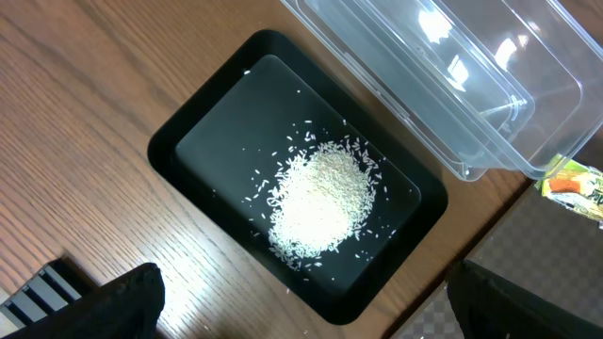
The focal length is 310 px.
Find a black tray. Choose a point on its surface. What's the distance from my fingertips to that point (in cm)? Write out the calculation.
Where the fingertips would meet: at (300, 278), depth ≈ 9.5 cm
Black tray: at (268, 92), depth ≈ 34.8 cm
Forward = object depth − fingertip depth = 34.8 − 9.5 = 25.3 cm
Right of the fingertips ≈ -3.9 cm
Down from the fingertips ≈ -12.2 cm
Straight-line distance = √(forward² + right² + down²) = √(25.3² + (-3.9)² + (-12.2)²) = 28.4 cm
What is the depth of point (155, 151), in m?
0.320
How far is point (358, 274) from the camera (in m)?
0.348
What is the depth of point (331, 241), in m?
0.347
